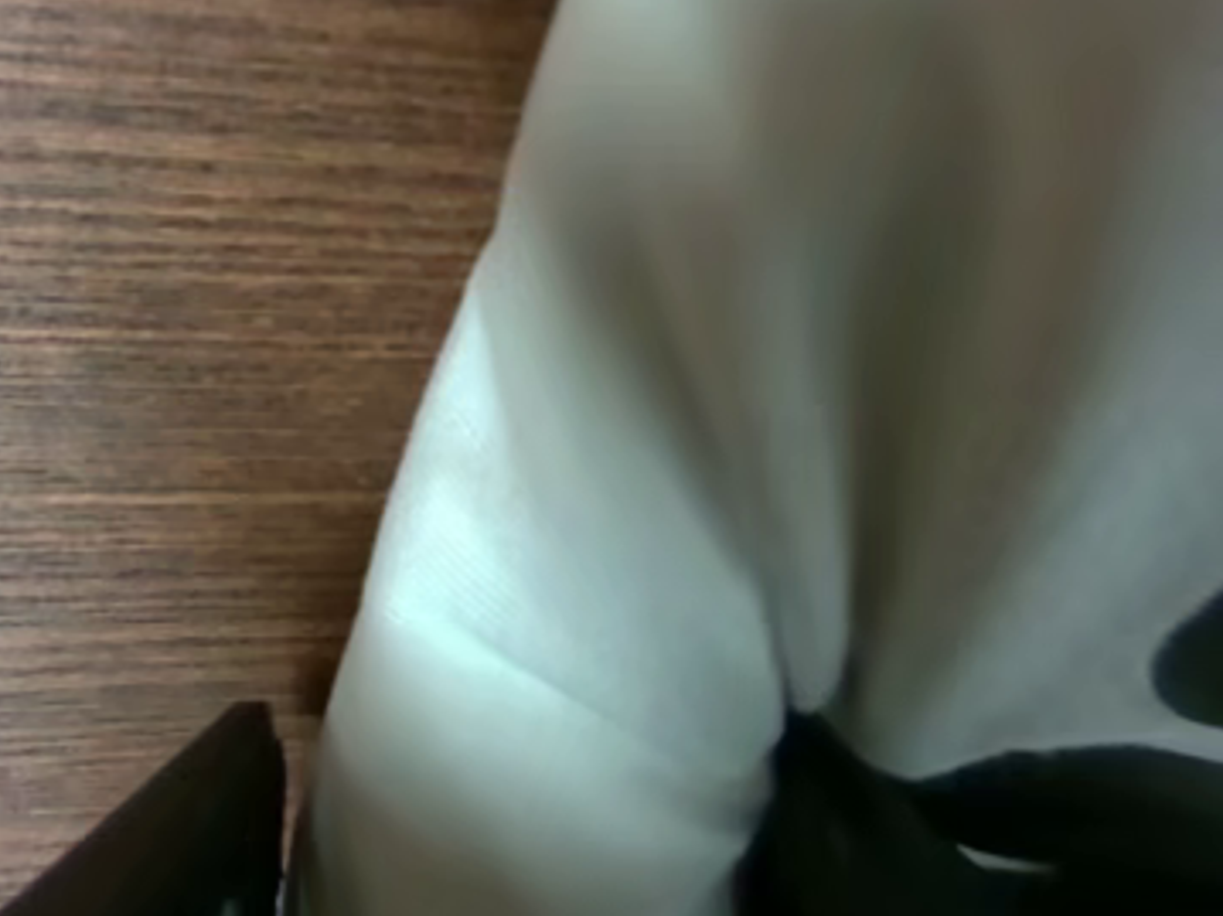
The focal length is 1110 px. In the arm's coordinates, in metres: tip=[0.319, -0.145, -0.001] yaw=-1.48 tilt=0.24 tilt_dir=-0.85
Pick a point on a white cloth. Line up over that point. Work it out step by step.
White cloth: at (1061, 154)
Spot straight below the gripper: (513, 758)
Offset right in the picture ≈ 0.048 m
Offset up in the picture ≈ 0.051 m
Picture right, in the arm's axes = (cos(yaw), sin(yaw)) = (cos(-1.48), sin(-1.48)) = (0.091, -0.996)
Picture up, in the arm's axes = (-sin(yaw), cos(yaw)) = (0.996, 0.091)
Move = offset right · picture right + offset up · picture up = 0.048 · (0.091, -0.996) + 0.051 · (0.996, 0.091) = (0.055, -0.043) m
New position = tip + move = (0.319, -0.145) + (0.055, -0.043) = (0.374, -0.188) m
Length of the move = √(0.055² + (-0.043)²) = 0.070 m
Lined up already (within 0.02 m)? 0.070 ≥ 0.02, so no
